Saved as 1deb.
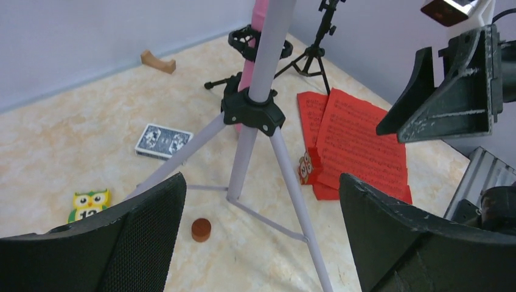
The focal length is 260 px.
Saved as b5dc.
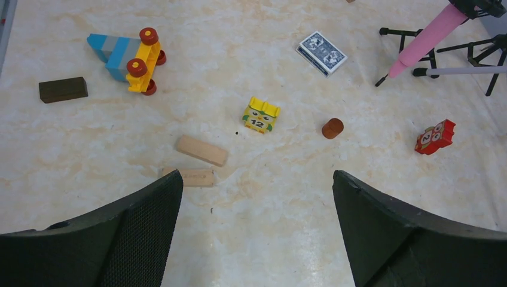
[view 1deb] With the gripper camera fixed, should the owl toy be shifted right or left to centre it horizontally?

right

